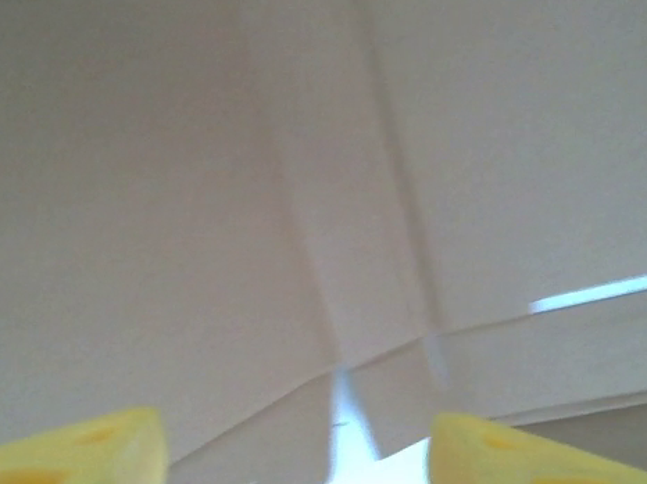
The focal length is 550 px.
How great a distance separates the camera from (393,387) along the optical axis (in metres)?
0.295

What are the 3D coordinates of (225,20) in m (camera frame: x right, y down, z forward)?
(-0.043, -0.097, 0.240)

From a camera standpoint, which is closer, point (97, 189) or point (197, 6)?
point (97, 189)

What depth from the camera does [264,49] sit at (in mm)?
252

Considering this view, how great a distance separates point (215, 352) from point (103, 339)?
0.162ft

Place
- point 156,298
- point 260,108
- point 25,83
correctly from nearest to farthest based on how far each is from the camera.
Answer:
point 25,83, point 156,298, point 260,108

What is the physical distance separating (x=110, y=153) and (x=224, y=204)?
52mm

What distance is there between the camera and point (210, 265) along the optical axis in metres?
0.232

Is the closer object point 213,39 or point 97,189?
point 97,189

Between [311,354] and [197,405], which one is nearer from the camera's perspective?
[197,405]

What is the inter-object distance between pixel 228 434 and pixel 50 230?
0.114 metres

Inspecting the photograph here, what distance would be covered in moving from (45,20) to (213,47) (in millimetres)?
68

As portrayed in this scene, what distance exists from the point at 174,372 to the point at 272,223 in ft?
0.262

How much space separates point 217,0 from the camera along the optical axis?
23.8 cm

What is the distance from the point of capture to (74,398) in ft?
0.639

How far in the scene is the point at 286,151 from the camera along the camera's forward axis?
0.847 feet

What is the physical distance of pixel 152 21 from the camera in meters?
0.219

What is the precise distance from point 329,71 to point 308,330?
0.420 feet

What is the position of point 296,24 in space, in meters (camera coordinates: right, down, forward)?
(-0.013, -0.103, 0.262)

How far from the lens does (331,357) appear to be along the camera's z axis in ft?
0.890

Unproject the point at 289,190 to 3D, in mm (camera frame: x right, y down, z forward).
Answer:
(-16, -24, 259)

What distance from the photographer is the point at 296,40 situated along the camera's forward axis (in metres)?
0.263

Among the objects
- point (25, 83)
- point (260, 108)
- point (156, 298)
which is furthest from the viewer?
point (260, 108)
